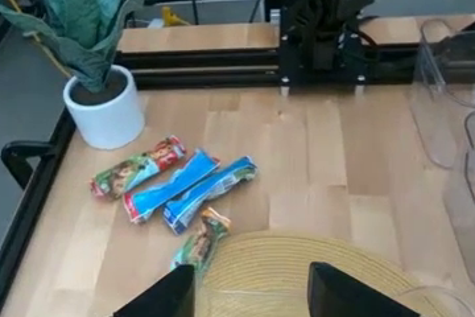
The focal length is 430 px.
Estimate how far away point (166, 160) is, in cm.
55.6
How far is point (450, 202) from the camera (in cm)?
49.0
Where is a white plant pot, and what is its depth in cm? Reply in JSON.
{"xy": [111, 122], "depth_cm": 57.2}
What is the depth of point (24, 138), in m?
2.002
